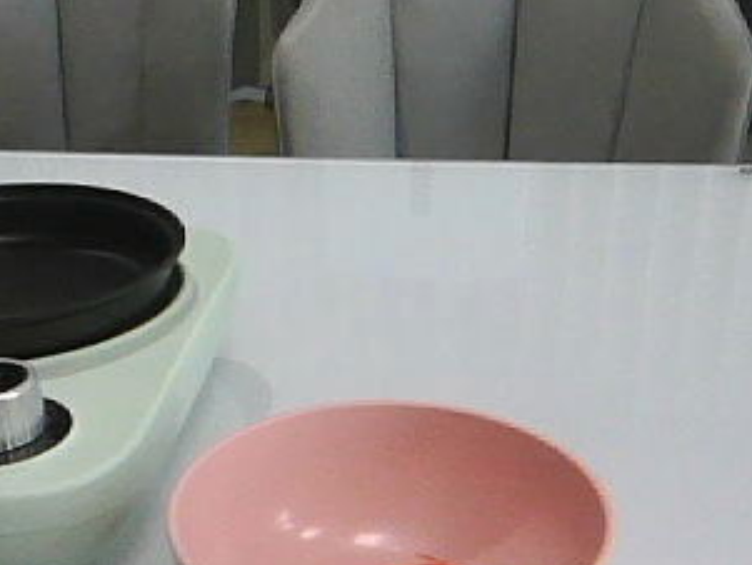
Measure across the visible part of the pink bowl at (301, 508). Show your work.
True span ≈ 12.7 cm
Edges: (177, 555), (610, 524)
Span in pixels = √((610 - 177)² + (555 - 524)²) = 434 px
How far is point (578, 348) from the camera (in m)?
0.607
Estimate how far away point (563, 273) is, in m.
0.696
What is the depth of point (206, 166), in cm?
89.8
